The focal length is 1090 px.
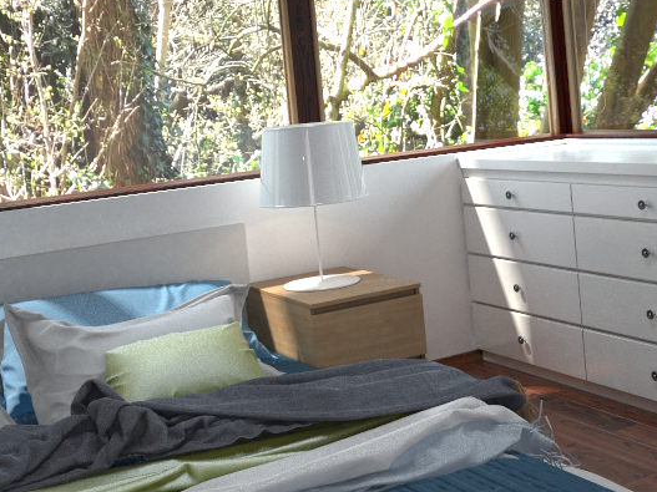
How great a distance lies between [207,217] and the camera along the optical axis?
416 centimetres

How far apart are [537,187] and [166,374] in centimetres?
164

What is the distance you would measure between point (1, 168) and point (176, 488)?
1.79 meters

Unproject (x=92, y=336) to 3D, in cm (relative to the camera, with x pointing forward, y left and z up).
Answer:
(341, 71, -27)

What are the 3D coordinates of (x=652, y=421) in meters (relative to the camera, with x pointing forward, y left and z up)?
(3.69, -1.10, -0.60)

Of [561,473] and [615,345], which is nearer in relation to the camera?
[561,473]

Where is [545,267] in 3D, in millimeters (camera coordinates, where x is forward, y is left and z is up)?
(4174, -838, -82)

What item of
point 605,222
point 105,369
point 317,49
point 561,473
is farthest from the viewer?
point 317,49

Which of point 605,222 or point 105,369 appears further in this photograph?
point 605,222

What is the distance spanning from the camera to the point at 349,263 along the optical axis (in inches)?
175

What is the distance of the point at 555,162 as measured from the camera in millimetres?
4004

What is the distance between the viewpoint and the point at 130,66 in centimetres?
412

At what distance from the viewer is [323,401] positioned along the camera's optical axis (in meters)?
2.82

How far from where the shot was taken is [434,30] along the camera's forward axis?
4.68 meters

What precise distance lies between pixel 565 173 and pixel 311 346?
3.76 feet

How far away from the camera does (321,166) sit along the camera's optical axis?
3801 millimetres

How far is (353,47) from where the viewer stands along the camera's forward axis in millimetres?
4513

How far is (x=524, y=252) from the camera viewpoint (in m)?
4.28

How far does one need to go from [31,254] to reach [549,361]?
1.96 m

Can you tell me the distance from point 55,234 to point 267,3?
4.05ft

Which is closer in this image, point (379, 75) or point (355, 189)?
point (355, 189)

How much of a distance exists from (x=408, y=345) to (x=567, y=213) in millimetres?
788

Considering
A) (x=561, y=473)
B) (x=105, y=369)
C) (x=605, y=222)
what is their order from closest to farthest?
(x=561, y=473)
(x=105, y=369)
(x=605, y=222)
